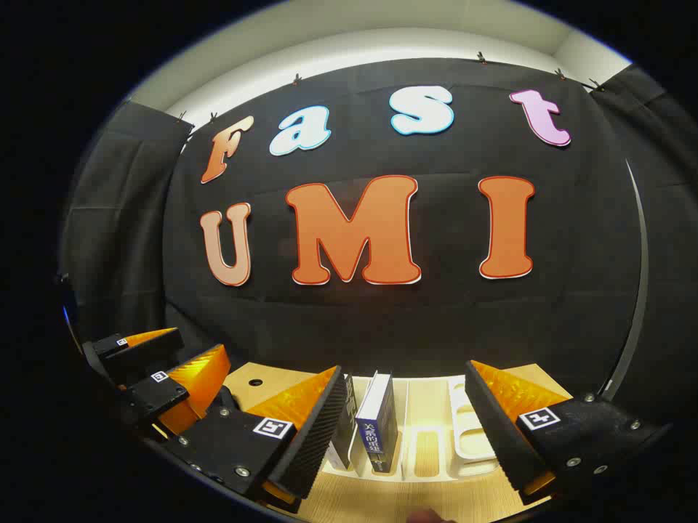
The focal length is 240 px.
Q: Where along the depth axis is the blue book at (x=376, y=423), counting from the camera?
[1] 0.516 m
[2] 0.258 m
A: [2] 0.258 m
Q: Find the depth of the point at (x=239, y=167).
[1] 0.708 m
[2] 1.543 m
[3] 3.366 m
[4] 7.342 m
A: [1] 0.708 m
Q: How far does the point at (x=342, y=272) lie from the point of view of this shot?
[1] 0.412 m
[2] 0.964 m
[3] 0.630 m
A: [3] 0.630 m
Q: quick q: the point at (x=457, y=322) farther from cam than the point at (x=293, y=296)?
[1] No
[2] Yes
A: [1] No
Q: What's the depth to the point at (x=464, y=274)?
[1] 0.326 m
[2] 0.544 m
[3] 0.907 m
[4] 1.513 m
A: [2] 0.544 m
